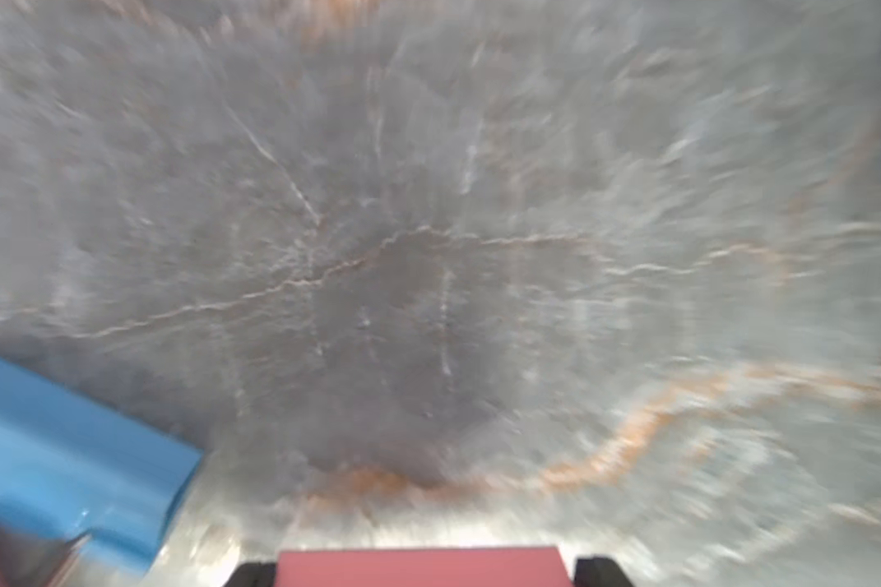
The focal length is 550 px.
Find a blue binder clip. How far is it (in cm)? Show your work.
Pixel: (74, 473)
Opposite edges: (1, 524), (61, 388)
Apparent span = √((61 − 1)² + (524 − 388)²) = 149 px
Physical span ≈ 3.0 cm
Distance = focal length × physical span / apparent span = 550 × 3.0 / 149 = 11.1 cm
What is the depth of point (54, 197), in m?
0.11
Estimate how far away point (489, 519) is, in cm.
12.8
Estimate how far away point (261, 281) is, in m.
0.12
